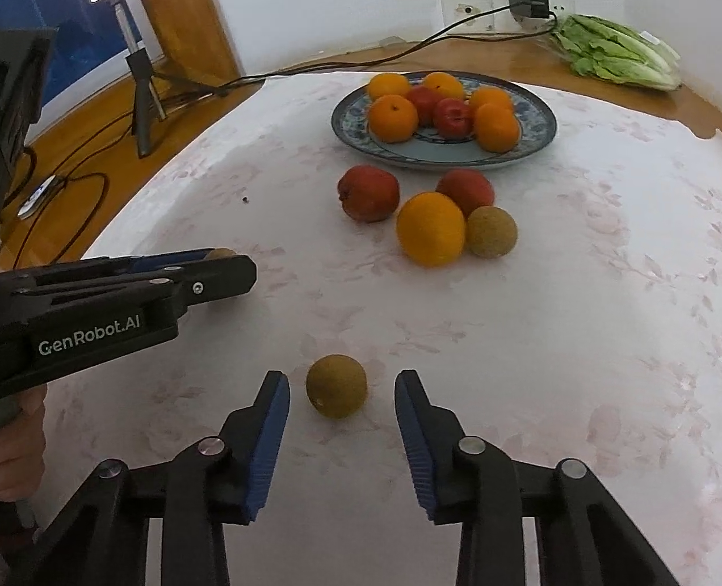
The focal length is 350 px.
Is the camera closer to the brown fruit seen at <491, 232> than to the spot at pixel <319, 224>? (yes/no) Yes.
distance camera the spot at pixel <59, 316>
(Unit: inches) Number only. 2.5
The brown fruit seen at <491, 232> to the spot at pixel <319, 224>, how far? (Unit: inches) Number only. 3.9
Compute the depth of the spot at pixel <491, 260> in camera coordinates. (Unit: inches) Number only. 6.6
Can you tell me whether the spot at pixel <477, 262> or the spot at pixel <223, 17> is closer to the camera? spot at pixel <477, 262>
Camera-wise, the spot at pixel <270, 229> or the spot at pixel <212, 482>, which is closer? spot at pixel <212, 482>
